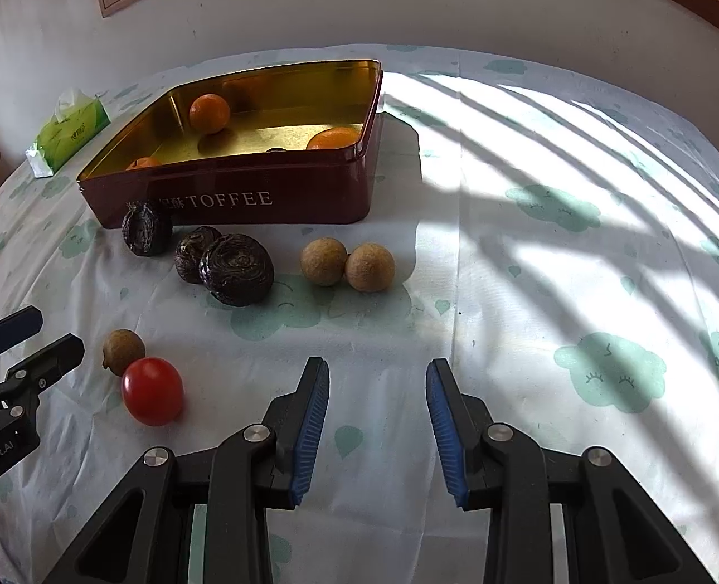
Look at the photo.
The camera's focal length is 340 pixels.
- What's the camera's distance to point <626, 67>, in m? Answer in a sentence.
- The depth of point <626, 67> is 0.396 metres.
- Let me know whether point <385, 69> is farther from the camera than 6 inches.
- Yes
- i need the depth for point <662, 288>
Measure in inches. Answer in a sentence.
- Measured from the camera, point <662, 288> is 6.1 inches away.
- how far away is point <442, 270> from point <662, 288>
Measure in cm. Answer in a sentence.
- From point <662, 288> to point <442, 270> it is 15.1 centimetres.
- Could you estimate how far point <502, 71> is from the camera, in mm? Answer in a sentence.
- The z-distance from the camera to point <502, 71> is 365 millimetres.
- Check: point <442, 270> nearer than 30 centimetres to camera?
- Yes
